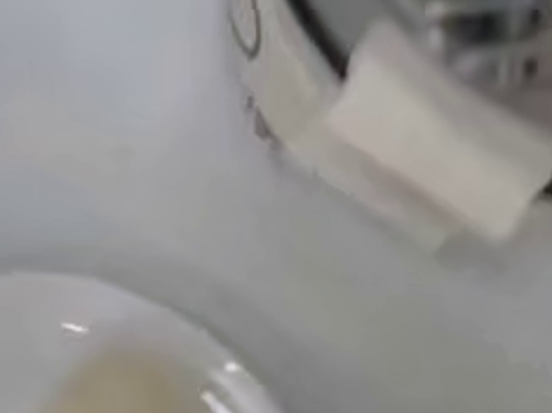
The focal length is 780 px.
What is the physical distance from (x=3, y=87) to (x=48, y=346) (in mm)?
148

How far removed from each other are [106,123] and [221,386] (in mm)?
166

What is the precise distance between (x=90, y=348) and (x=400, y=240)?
19.9 cm

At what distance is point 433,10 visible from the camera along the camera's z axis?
35.2 centimetres

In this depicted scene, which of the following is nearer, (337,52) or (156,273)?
(337,52)

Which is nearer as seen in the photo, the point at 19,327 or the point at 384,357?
the point at 19,327

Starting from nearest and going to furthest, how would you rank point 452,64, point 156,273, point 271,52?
point 452,64 → point 271,52 → point 156,273

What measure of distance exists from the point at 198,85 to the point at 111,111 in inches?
2.12

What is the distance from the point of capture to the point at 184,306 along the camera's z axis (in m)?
0.448

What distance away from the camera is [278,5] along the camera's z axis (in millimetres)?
353

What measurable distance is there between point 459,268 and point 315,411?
0.131 m

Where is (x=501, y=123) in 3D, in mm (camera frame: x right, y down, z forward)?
(82, -30, 283)

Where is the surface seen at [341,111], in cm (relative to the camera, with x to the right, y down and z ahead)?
(2.4, -3.4, 28.6)

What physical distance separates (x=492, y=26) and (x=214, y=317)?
219 mm

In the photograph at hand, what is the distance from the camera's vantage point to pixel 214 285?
1.492 ft

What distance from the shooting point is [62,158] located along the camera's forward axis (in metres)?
0.452

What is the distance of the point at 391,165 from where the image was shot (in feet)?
0.930

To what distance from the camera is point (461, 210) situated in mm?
285

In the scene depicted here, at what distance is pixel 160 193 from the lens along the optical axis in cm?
46.0

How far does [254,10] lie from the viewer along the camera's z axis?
412 millimetres

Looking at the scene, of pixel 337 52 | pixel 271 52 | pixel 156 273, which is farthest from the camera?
pixel 156 273

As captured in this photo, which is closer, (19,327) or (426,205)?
(426,205)

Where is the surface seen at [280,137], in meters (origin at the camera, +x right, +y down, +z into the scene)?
(0.003, -0.039, 0.463)
